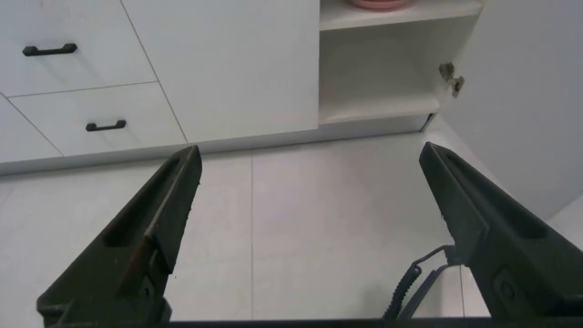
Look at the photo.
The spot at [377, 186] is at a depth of 0.903 m.
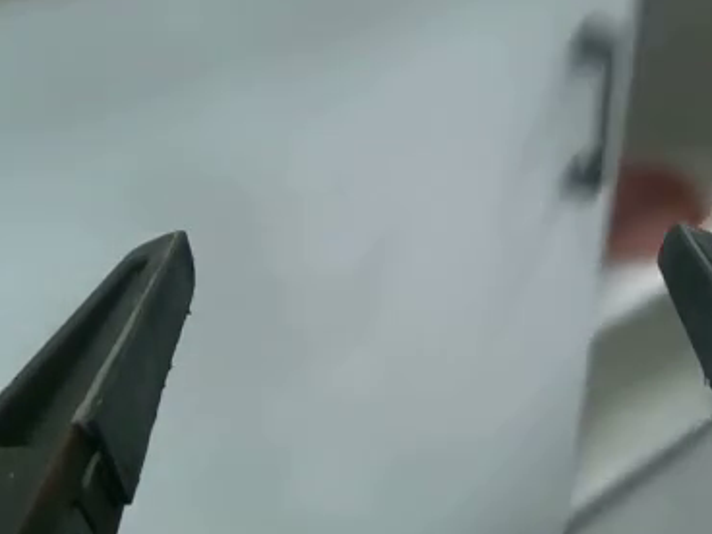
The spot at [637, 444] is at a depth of 0.785 m.
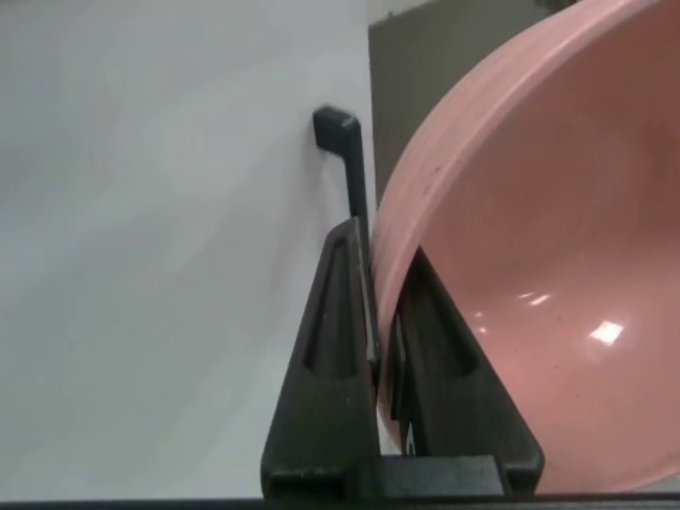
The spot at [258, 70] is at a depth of 0.208 m.
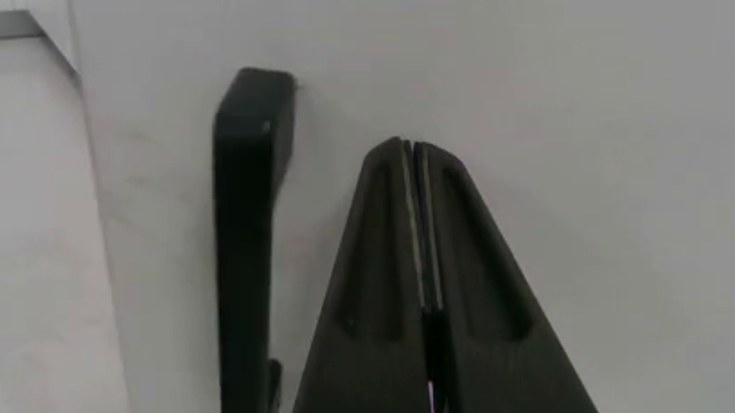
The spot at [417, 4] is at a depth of 0.125 m.
